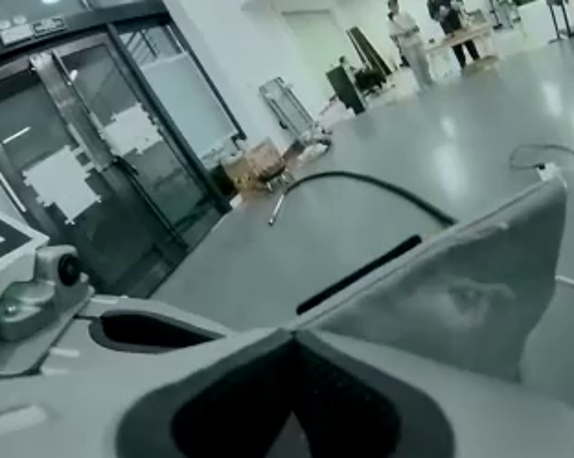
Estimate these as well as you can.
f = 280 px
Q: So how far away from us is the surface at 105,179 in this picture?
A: Its depth is about 2.240 m.
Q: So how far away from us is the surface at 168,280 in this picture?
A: Its depth is about 2.531 m.
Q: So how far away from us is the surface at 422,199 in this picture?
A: Its depth is about 1.472 m.
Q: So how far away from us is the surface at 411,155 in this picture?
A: Its depth is about 1.976 m.
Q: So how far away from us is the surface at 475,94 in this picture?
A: Its depth is about 2.264 m.
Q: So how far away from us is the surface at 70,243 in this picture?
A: Its depth is about 1.972 m.
